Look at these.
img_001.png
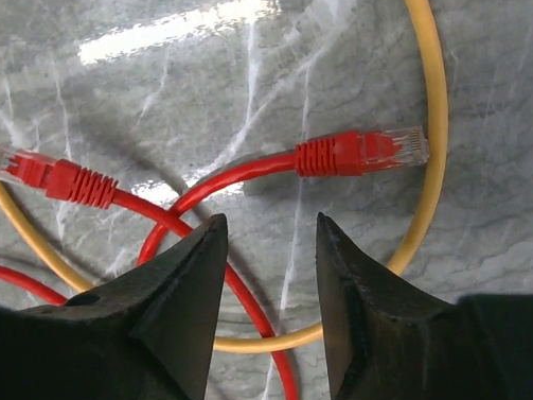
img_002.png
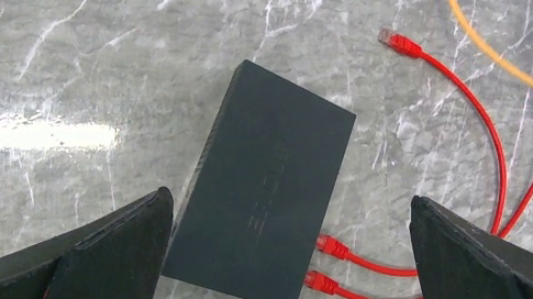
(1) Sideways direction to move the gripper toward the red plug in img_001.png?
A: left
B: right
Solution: A
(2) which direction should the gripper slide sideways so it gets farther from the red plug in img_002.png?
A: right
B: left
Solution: B
